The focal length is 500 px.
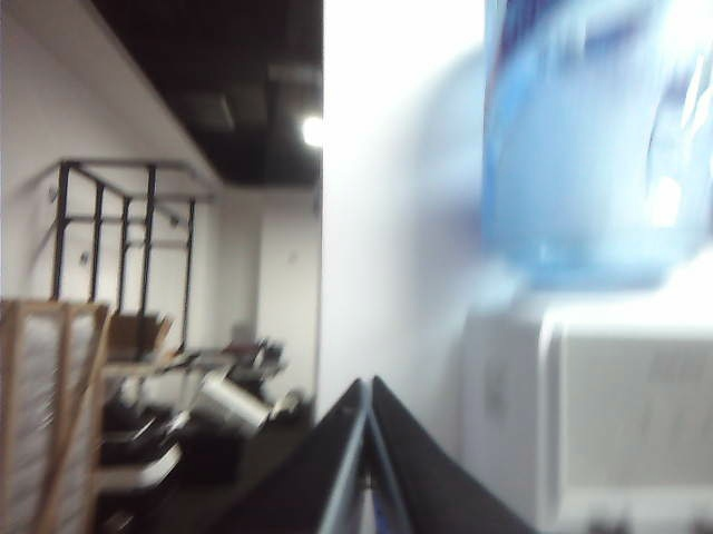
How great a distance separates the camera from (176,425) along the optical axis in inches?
128.91

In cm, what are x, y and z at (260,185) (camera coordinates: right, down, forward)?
(-105.9, -83.4, 503.8)

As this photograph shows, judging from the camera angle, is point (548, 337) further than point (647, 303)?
No

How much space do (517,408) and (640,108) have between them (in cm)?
32.3

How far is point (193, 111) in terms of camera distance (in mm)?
4342

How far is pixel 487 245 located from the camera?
0.608 metres

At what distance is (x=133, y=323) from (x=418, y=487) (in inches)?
137.57

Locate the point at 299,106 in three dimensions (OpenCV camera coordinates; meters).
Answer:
(-0.560, -1.357, 4.216)

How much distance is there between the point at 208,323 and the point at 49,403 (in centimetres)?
284.8

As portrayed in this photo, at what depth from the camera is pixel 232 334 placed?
4.703 meters

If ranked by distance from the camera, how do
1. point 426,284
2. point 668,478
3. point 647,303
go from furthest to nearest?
point 426,284 > point 647,303 > point 668,478

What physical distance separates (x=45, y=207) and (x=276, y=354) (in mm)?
1935

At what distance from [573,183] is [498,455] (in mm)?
307

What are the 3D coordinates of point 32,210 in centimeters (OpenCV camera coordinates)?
(-196.9, -34.2, 299.7)

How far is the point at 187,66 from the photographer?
3.842 m

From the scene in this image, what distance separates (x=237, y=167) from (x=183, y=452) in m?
2.941

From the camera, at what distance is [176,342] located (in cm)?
435.6

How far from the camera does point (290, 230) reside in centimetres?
475.8

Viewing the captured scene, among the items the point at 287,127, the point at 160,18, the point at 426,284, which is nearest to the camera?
the point at 426,284

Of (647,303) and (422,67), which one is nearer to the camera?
(647,303)

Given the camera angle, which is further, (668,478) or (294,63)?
(294,63)

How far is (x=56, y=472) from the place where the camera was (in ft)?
6.238

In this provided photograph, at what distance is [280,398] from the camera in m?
3.875
